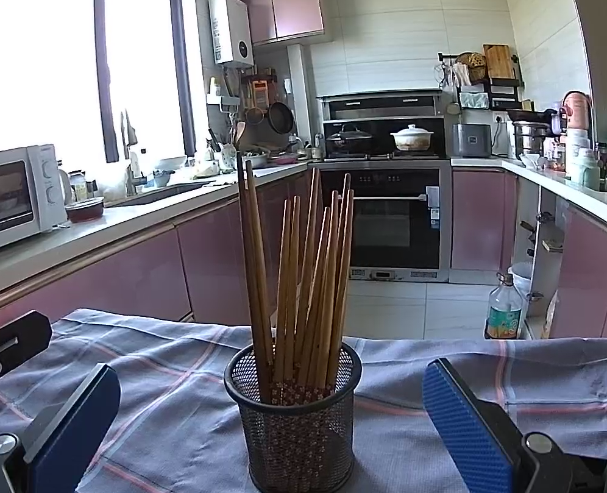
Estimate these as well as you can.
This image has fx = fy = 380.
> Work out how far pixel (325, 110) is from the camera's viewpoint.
2.68 metres.
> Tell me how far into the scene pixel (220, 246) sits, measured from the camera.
1.40 metres.
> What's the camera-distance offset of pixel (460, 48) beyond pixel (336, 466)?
2.05 metres.
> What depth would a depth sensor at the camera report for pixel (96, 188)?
1.41 metres.
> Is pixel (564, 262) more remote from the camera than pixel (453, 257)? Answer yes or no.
No.
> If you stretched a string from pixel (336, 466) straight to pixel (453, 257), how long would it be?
2.21 metres.
